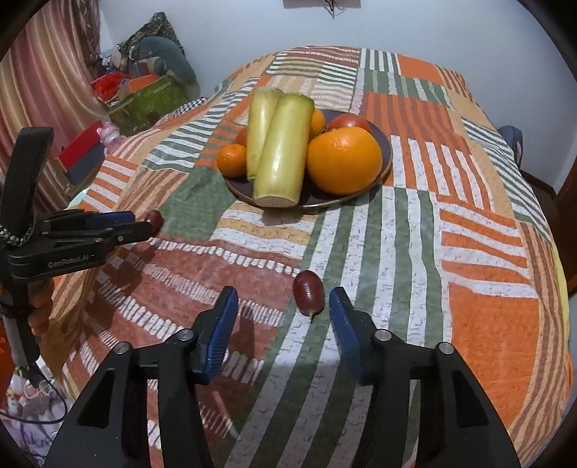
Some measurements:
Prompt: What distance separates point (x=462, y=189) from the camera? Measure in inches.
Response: 6.7 inches

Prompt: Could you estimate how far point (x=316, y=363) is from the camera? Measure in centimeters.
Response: 11.0 centimeters

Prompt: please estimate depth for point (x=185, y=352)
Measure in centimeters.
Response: 6.7 centimeters

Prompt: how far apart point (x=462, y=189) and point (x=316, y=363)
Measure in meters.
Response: 0.214 meters

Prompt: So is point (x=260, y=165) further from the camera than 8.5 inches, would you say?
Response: No

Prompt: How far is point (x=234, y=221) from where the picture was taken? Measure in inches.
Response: 7.5 inches

